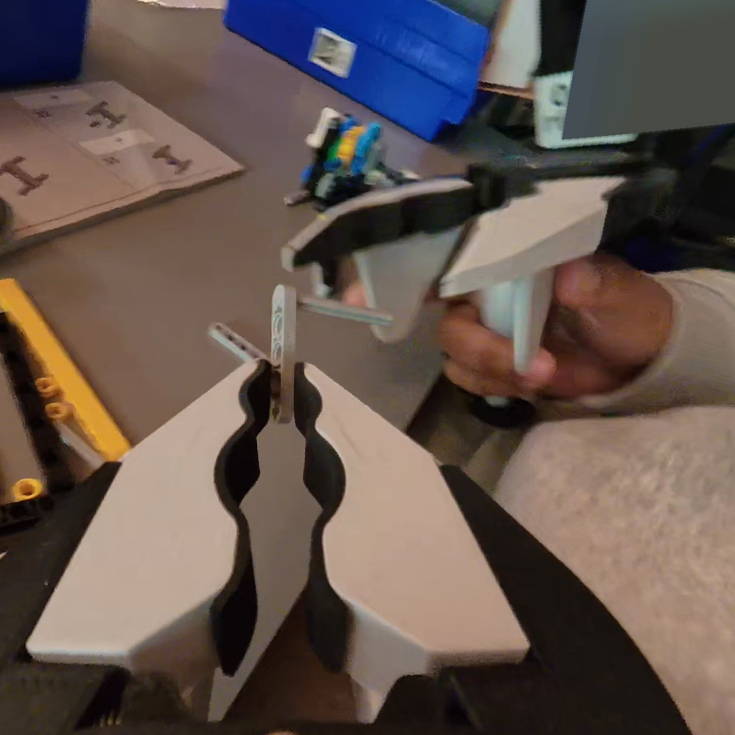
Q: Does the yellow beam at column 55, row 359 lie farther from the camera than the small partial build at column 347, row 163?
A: No
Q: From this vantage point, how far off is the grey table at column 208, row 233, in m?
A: 0.297 meters, roughly.
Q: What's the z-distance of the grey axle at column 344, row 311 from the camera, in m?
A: Maybe 0.164 meters.
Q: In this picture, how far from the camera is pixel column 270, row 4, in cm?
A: Depth: 54.7 centimeters.
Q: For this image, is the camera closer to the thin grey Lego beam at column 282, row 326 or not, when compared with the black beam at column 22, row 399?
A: Yes
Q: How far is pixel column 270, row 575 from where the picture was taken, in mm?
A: Approximately 169 millimeters.
